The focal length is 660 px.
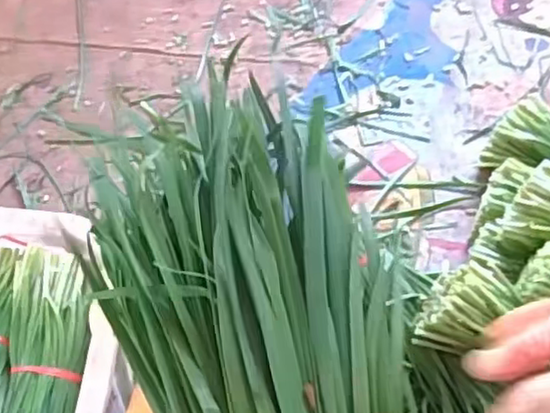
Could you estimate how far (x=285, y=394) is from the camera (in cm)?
33.1

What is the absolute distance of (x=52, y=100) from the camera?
125.1 centimetres

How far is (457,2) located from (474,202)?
1.600 feet

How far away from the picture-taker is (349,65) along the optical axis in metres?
1.294

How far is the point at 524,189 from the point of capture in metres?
0.963

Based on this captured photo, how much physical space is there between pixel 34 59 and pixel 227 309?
1.152 metres

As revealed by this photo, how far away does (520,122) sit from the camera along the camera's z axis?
1121 millimetres

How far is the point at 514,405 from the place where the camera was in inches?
11.23

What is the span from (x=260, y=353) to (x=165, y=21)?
114.3cm

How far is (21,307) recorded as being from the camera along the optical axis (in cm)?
61.9

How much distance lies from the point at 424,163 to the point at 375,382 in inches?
33.59

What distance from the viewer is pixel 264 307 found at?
34.3 centimetres

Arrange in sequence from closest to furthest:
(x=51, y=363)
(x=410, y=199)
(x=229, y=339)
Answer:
(x=229, y=339) < (x=51, y=363) < (x=410, y=199)

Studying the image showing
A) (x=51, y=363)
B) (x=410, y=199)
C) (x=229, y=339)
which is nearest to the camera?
(x=229, y=339)

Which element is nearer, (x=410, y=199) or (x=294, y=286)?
(x=294, y=286)

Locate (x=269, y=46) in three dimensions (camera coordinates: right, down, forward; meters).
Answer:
(-0.021, -0.306, 1.381)

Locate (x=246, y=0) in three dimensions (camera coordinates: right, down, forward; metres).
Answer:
(-0.068, -0.409, 1.429)

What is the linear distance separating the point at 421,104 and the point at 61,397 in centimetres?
87.5

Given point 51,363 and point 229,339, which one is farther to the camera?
point 51,363

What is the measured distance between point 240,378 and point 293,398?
0.096 feet

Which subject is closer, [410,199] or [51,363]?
[51,363]

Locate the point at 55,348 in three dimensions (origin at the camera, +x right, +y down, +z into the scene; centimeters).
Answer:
(-21.0, 13.6, 59.8)

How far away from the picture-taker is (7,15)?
1401mm
